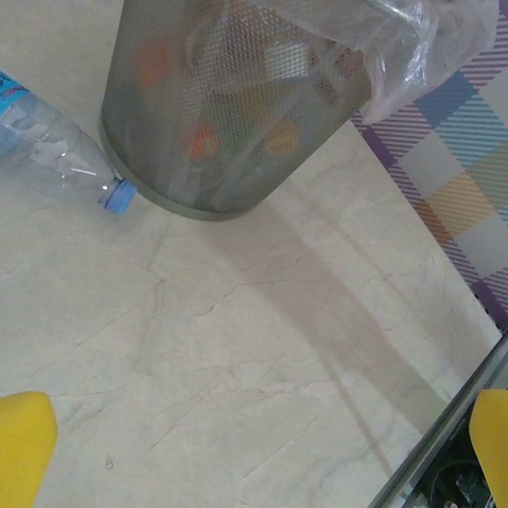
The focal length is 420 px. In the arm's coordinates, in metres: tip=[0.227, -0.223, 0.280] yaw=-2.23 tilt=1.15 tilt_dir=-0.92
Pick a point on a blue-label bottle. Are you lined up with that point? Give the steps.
Blue-label bottle: pixel (11, 117)
Spot straight below the gripper: (64, 506)
Error right in the picture ~ -0.117 m
Error up in the picture ~ 0.252 m
Picture right, in the arm's axes = (cos(yaw), sin(yaw)) = (cos(-2.23), sin(-2.23)) = (-0.612, -0.790)
Picture up, in the arm's axes = (-sin(yaw), cos(yaw)) = (0.790, -0.612)
Move = error right * picture right + error up * picture up = -0.117 * (-0.612, -0.790) + 0.252 * (0.790, -0.612) = (0.271, -0.062) m
Target = tip + move = (0.227, -0.223) + (0.271, -0.062) = (0.498, -0.285) m
Length of the move = sqrt(0.271**2 + (-0.062)**2) = 0.278 m
Lined up (within 0.02 m)? 0.278 >= 0.02, so no
